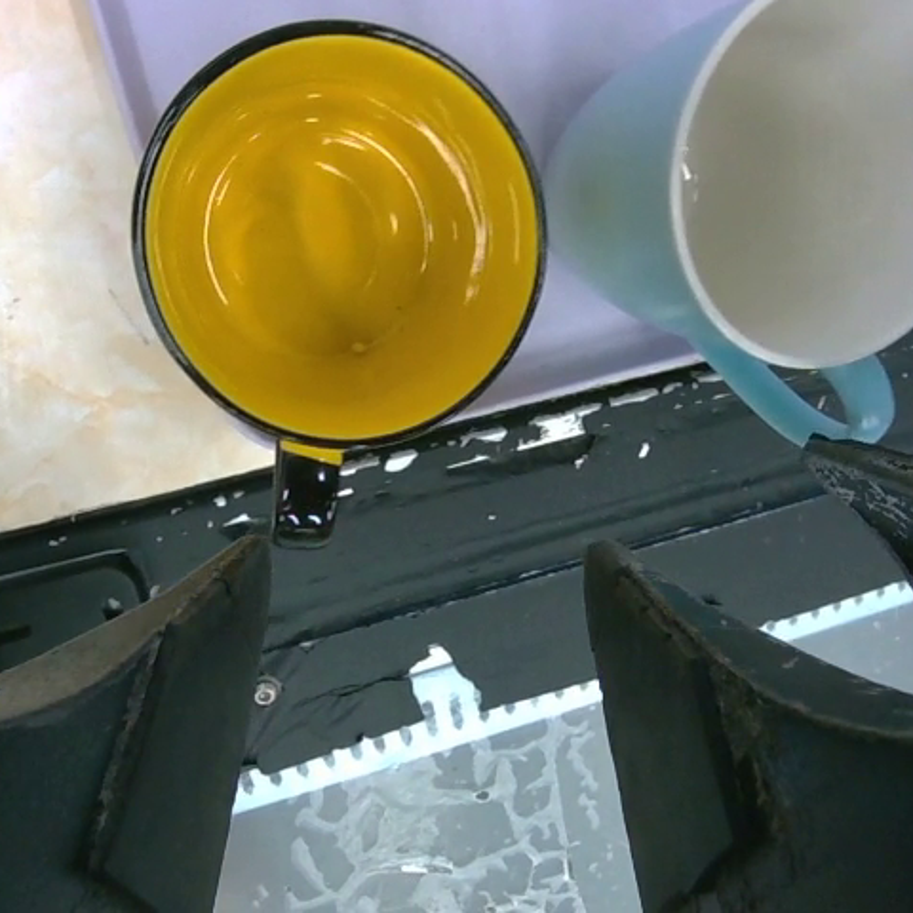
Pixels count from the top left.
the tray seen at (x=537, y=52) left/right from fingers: Right 1.3 inches.
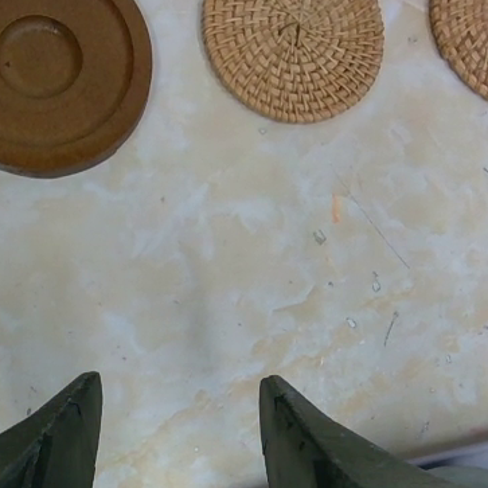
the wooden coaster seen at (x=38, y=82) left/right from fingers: Left 2.7 inches.
